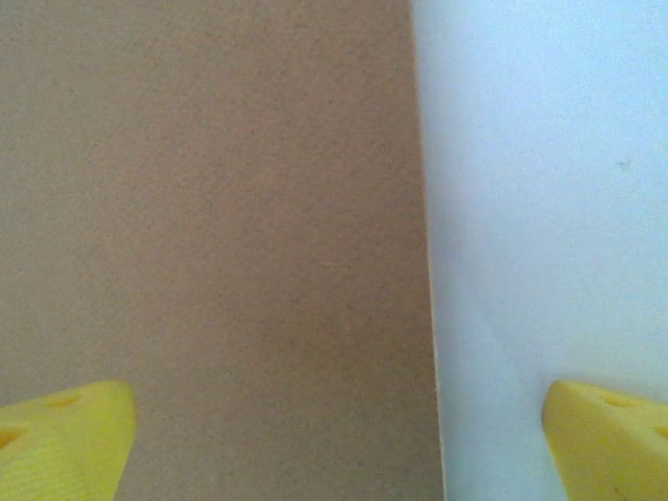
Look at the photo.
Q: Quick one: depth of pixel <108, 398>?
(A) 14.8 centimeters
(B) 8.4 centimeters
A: (B)
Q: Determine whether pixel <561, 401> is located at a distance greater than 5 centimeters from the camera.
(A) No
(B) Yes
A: (B)
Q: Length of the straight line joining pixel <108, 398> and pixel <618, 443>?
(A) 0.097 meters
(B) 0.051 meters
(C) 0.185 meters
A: (A)
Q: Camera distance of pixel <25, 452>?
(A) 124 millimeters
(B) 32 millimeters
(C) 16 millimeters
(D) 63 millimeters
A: (D)
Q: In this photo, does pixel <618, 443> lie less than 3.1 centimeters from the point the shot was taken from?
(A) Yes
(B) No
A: (B)
